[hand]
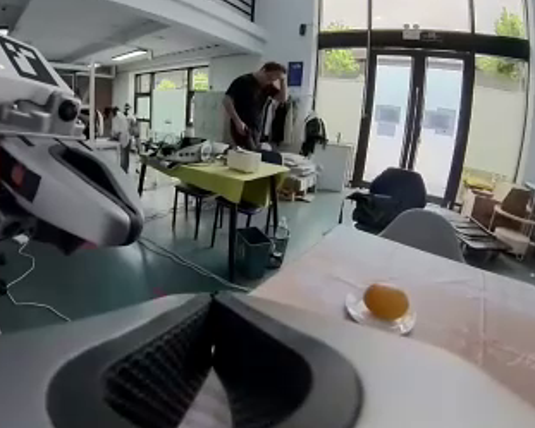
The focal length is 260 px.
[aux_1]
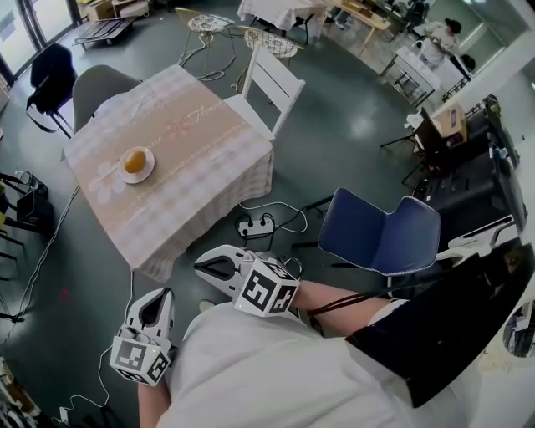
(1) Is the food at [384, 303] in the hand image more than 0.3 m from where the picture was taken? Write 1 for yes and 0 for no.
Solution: 1
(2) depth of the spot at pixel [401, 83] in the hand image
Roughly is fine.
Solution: 3.8 m
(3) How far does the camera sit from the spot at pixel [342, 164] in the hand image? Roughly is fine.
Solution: 4.2 m
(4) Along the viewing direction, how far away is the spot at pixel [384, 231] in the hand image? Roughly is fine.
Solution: 1.2 m
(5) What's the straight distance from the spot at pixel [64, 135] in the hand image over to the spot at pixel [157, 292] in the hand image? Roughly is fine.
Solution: 1.7 m
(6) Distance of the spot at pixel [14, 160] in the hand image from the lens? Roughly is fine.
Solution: 0.1 m
